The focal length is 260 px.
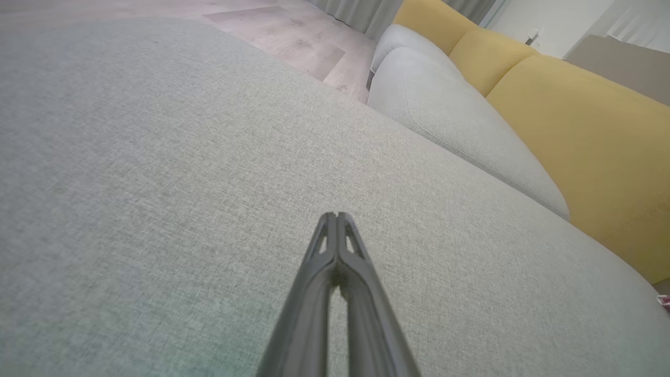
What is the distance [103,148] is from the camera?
14.6 centimetres

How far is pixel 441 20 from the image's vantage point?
225.0 centimetres

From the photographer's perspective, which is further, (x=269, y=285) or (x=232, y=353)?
(x=269, y=285)

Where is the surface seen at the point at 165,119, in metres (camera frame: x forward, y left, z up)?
(0.181, 0.122, 0.058)

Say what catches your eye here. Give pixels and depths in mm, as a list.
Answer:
- yellow backrest [576,114]: 852 mm

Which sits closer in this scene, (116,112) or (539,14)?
(116,112)

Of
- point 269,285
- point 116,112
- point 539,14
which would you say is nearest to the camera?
point 269,285

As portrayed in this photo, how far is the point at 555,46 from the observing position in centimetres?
154.7

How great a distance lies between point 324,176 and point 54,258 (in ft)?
0.528

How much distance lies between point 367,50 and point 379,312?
9.761 ft

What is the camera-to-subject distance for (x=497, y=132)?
736mm

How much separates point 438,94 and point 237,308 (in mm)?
814

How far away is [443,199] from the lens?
26.7 cm

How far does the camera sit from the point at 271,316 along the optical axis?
12.9 cm

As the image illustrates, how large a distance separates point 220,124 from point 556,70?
1.448 m

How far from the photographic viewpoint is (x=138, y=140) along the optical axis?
6.31 inches

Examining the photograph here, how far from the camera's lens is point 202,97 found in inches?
8.53

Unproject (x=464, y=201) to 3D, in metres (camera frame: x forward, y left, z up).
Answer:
(0.286, -0.145, -0.001)
